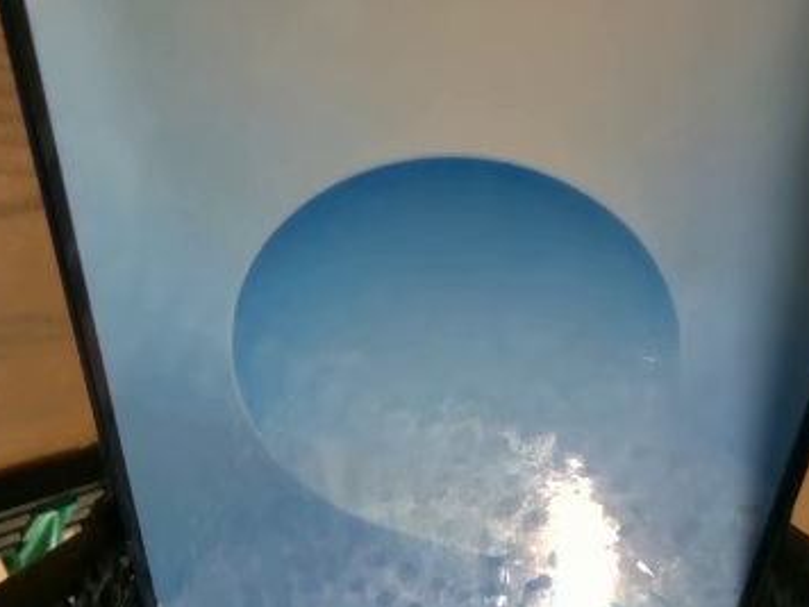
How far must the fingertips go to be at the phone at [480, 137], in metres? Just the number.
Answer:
0.056
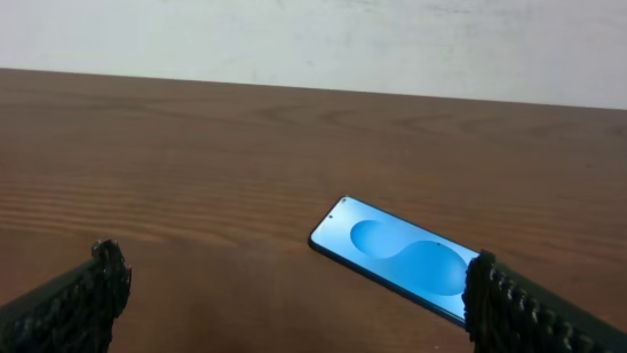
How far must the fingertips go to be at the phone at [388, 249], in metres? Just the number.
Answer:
0.241
